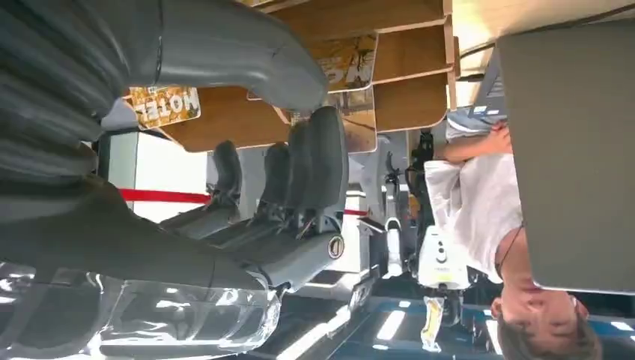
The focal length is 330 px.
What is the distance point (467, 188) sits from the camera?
90.6cm

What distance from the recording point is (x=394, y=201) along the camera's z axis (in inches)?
82.05

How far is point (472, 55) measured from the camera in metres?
0.371

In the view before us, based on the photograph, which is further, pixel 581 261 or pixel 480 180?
pixel 480 180

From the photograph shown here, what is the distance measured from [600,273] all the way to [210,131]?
291 mm

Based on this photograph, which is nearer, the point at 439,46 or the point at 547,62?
the point at 439,46

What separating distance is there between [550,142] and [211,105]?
27.9cm

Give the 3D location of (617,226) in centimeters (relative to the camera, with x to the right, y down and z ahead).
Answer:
(21.4, 3.2, 22.9)

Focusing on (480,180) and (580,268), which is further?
(480,180)

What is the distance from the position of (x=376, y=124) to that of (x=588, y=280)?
0.597ft

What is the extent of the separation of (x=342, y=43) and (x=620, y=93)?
277 millimetres

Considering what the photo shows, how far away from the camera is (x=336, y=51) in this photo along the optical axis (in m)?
0.147

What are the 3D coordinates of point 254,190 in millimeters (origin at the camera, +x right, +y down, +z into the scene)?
(-268, 33, 1378)

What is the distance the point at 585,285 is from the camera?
0.716 ft

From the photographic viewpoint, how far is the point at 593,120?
0.270 meters

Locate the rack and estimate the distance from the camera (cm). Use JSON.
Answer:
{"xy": [390, 52], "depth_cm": 17.0}

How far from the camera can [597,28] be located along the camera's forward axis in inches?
12.30

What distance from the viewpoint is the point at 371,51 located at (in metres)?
0.140
